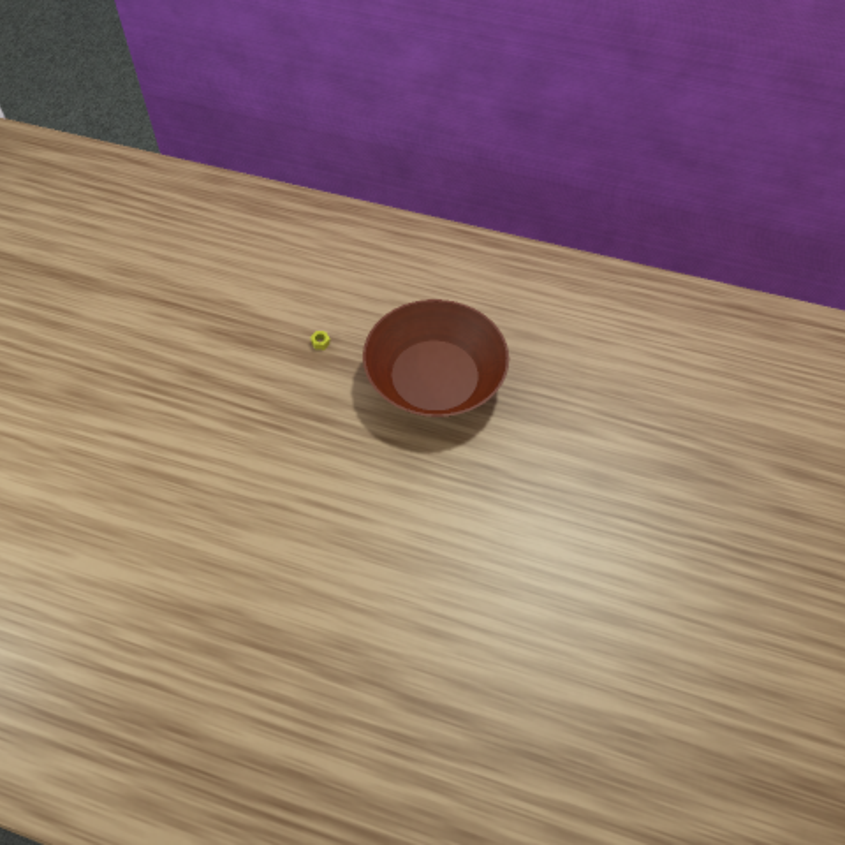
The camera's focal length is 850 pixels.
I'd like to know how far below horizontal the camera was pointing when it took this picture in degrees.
57
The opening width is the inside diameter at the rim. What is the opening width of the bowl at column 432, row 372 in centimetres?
13
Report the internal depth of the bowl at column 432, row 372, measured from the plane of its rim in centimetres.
3
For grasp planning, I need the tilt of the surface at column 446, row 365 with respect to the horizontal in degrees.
0
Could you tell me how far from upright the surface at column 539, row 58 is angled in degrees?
0
